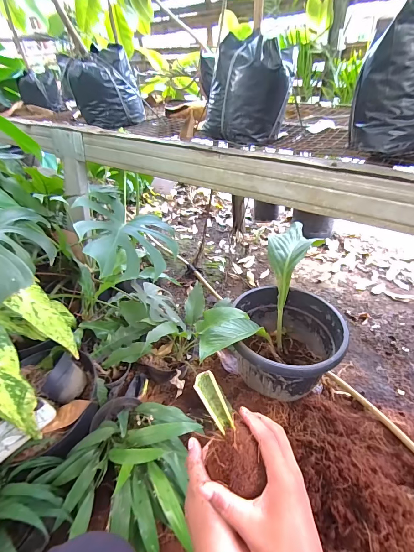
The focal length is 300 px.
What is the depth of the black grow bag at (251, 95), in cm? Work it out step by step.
Edges: (260, 32), (234, 143)
True span ≈ 26.0 cm
Span in pixels = sqrt((260 - 234)^2 + (143 - 32)^2) = 114 px
Distance from the camera = focal length * true span / span in pixels = 300 * 26.0 / 114 = 68.4 cm
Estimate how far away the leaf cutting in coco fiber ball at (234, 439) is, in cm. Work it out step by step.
Edges: (208, 370), (244, 498)
True span ≈ 14.8 cm
Span in pixels = sqrt((244 - 208)^2 + (498 - 370)^2) = 133 px
Distance from the camera = focal length * true span / span in pixels = 300 * 14.8 / 133 = 33.4 cm
